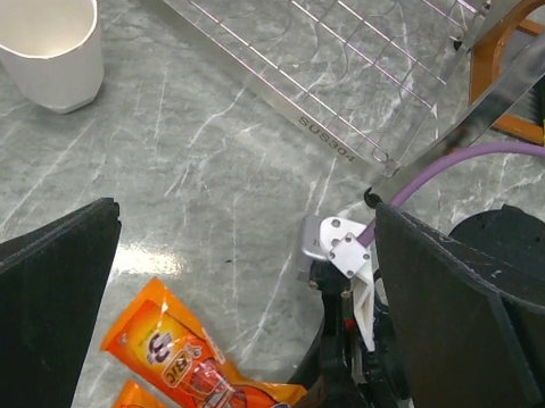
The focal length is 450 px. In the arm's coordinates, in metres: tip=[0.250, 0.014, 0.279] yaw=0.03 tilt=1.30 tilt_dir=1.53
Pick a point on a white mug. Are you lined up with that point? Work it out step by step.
White mug: at (43, 36)
Going straight down, the gripper lands at: (181, 298)
Error right in the image ≈ -0.139 m
Error up in the image ≈ 0.199 m
Image right, in the arm's axes = (cos(yaw), sin(yaw)) = (cos(0.03), sin(0.03)) = (1.000, 0.030)
Image up, in the arm's axes = (-sin(yaw), cos(yaw)) = (-0.030, 1.000)
Move = error right · image right + error up · image up = -0.139 · (1.000, 0.030) + 0.199 · (-0.030, 1.000) = (-0.145, 0.195) m
Target = tip + move = (0.250, 0.014) + (-0.145, 0.195) = (0.105, 0.209) m
Length of the move = √((-0.145)² + 0.195²) = 0.243 m
Lined up (within 0.02 m)? 0.243 ≥ 0.02, so no
